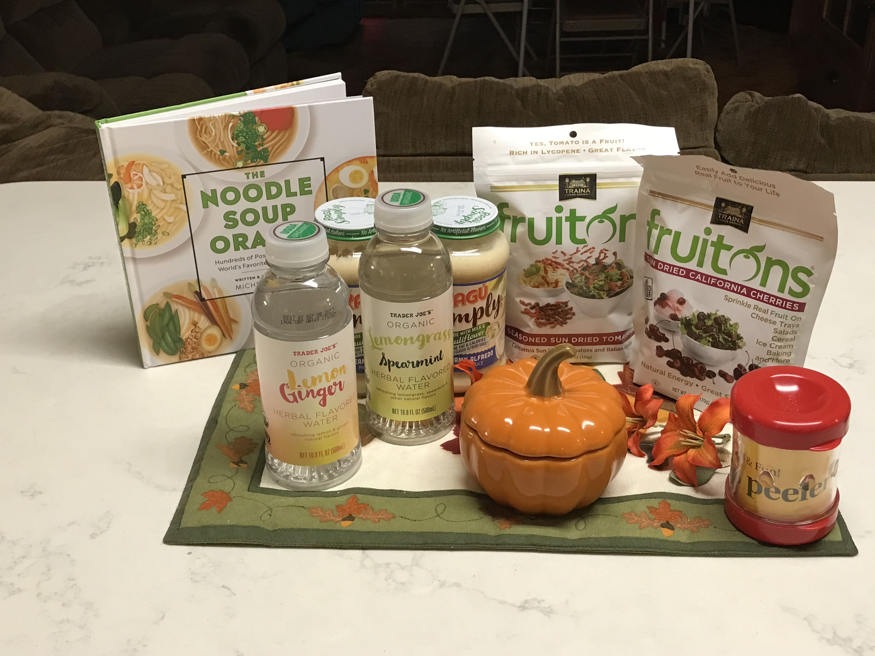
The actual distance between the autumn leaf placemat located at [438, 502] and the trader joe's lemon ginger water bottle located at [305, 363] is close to six inches.
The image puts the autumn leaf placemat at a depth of thirty-six inches.
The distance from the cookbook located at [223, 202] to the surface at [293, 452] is ten inches.
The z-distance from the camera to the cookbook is forty-one inches.
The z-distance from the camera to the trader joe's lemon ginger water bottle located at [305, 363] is thirty-five inches.
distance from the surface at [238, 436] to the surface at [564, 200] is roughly thirteen inches
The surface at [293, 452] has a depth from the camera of thirty-six inches.
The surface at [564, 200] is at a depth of forty-one inches.
